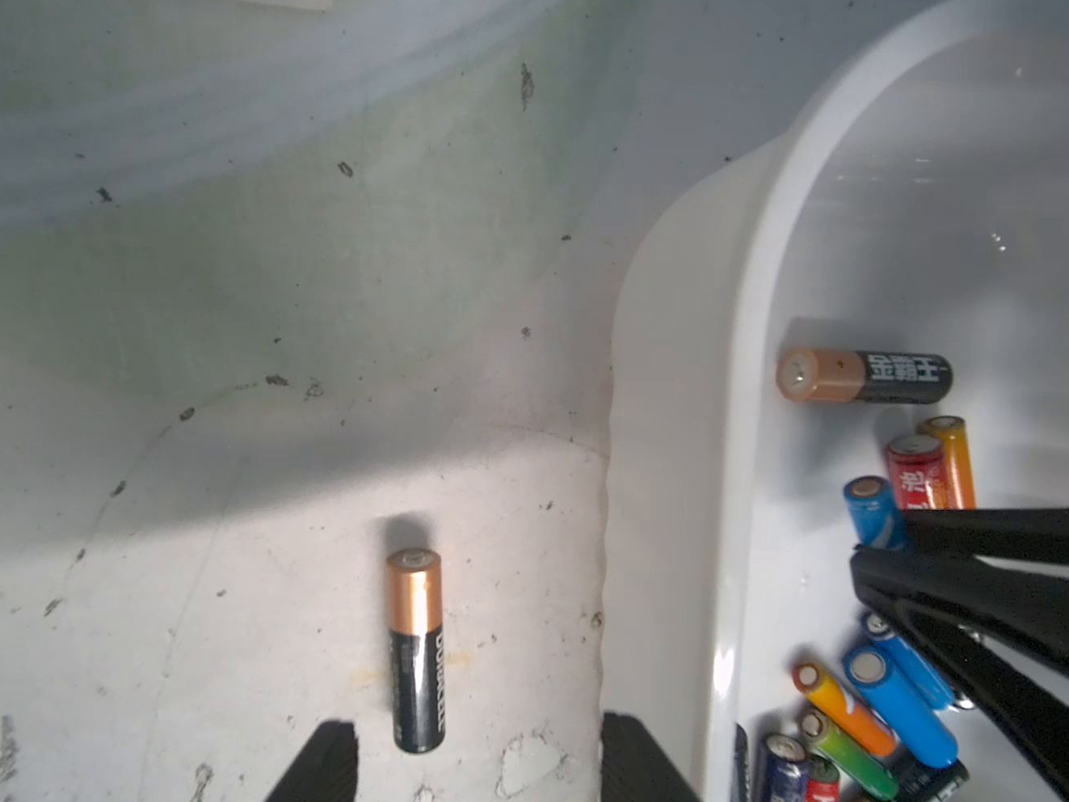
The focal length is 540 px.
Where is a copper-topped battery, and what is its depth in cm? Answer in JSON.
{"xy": [416, 563], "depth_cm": 13.5}
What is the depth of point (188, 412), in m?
0.126
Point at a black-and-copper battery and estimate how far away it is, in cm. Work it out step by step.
Pixel: (416, 638)
Opposite edges: (412, 548), (420, 752)
Size in pixels = √((420 − 412)² + (752 − 548)²) = 204 px
True size ≈ 5.0 cm
Distance = focal length × true size ÷ size in pixels = 540 × 5.0 ÷ 204 = 13.2 cm
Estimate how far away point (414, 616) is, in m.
0.134
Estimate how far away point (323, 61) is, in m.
0.119
